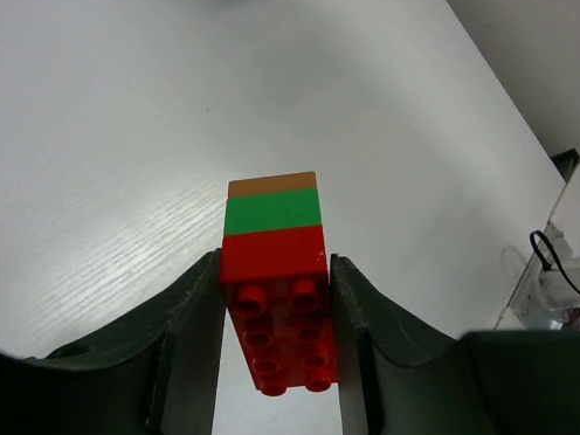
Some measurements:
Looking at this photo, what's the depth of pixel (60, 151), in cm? Approximately 34.8cm
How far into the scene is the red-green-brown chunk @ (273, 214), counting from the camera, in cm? Approximately 15.1cm
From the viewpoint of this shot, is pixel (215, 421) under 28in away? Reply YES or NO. YES
